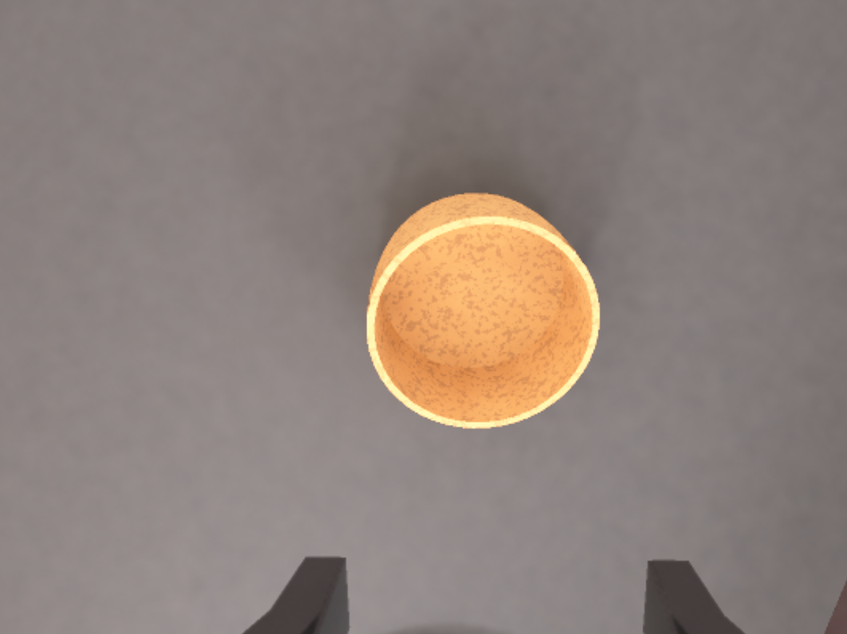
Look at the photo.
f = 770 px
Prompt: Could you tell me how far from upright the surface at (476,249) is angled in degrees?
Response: 90°.

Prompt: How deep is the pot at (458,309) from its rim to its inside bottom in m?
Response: 0.047 m.

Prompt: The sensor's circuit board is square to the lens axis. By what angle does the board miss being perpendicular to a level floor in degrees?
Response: 65°.

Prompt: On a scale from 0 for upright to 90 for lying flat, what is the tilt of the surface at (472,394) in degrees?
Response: 4°.

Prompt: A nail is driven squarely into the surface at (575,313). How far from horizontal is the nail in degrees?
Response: 5°.

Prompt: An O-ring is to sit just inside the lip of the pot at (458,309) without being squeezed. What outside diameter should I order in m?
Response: 0.098 m.

